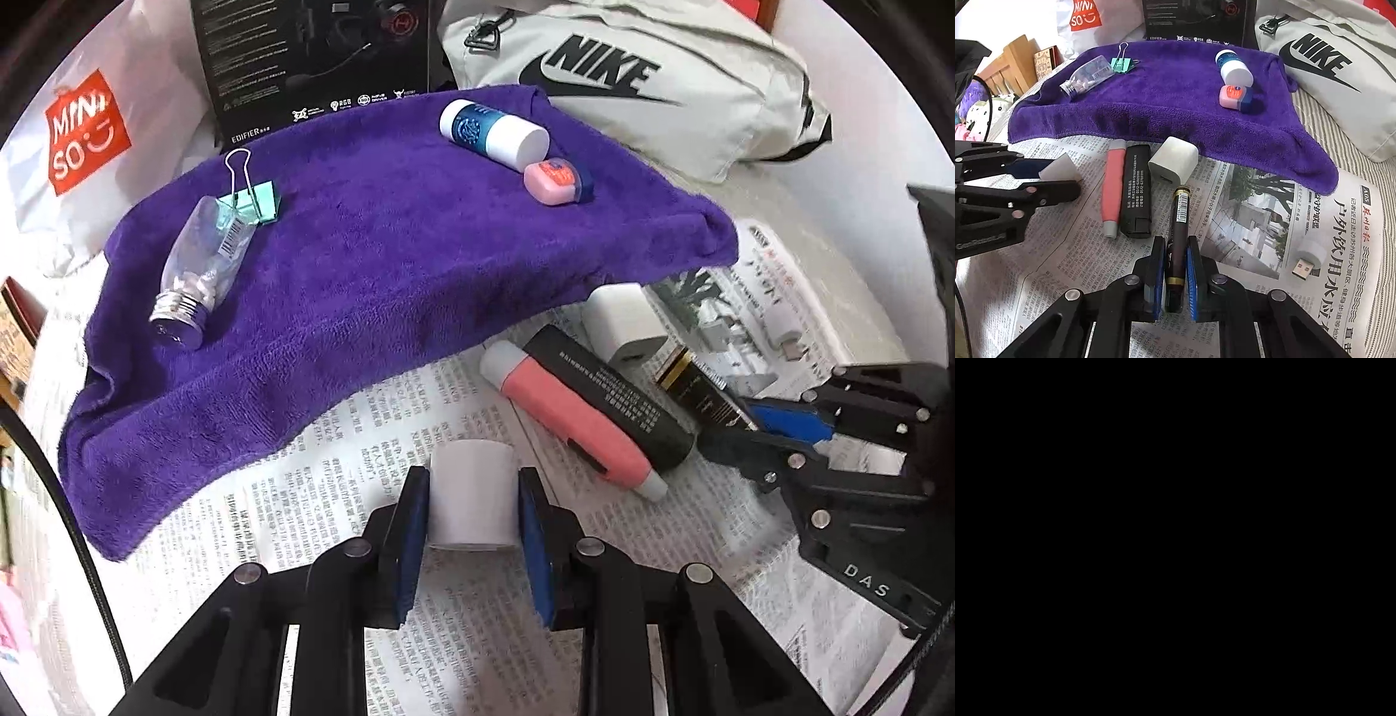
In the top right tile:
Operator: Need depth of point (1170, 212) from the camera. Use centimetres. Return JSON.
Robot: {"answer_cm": 13.7}
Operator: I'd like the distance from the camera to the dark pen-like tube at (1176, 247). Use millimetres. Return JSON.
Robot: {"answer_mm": 104}
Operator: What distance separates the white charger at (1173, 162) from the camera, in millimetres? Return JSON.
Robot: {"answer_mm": 133}
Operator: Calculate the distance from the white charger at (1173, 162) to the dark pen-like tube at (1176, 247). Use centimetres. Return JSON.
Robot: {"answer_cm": 5.8}
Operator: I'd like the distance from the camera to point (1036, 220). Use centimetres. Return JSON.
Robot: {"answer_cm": 13.6}
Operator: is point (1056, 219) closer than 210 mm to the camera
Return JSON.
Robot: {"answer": true}
